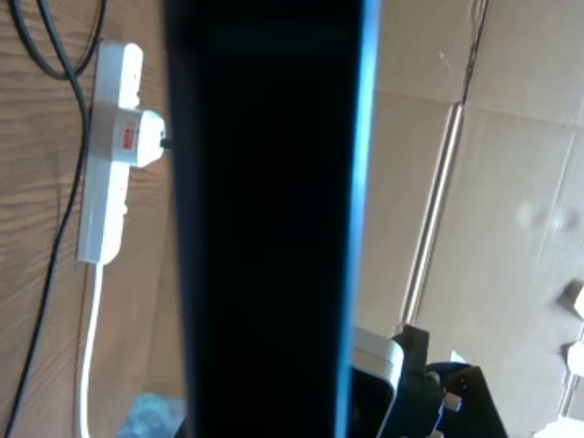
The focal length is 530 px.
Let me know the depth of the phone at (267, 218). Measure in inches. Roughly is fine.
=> around 2 inches
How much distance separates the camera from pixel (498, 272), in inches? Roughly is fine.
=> around 36 inches
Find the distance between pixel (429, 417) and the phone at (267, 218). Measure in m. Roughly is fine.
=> around 0.16 metres
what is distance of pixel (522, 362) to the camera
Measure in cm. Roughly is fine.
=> around 96 centimetres
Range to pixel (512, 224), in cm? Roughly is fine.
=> around 91 centimetres
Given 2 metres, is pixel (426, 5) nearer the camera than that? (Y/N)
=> Y
